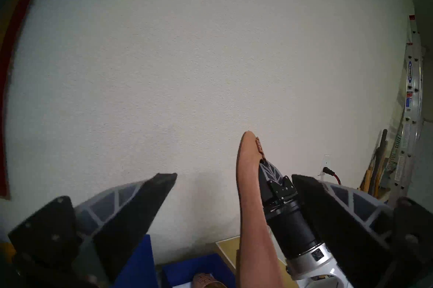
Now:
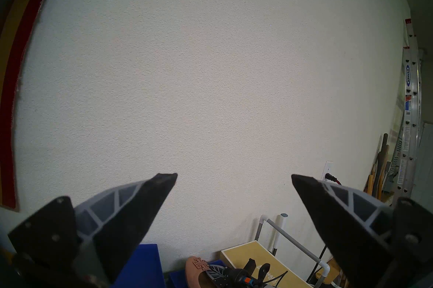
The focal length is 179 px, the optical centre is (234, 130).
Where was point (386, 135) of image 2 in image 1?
[385, 130]
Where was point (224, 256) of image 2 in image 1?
[219, 248]
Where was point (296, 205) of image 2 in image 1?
hidden
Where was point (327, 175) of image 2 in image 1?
[325, 169]
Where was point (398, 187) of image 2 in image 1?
[395, 184]
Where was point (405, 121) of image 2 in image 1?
[405, 118]
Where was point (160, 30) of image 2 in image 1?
[155, 11]
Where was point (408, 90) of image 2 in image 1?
[409, 87]
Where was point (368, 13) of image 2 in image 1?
[372, 6]
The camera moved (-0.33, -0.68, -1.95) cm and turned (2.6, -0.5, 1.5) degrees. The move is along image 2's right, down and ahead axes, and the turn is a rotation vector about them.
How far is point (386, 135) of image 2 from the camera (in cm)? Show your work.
In image 1: (385, 130)
Lens distortion: too large to triangulate
Depth by eye ≈ 136.0 cm
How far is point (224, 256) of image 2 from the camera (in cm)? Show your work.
In image 1: (219, 248)
Lens distortion: too large to triangulate
Depth by eye ≈ 50.8 cm
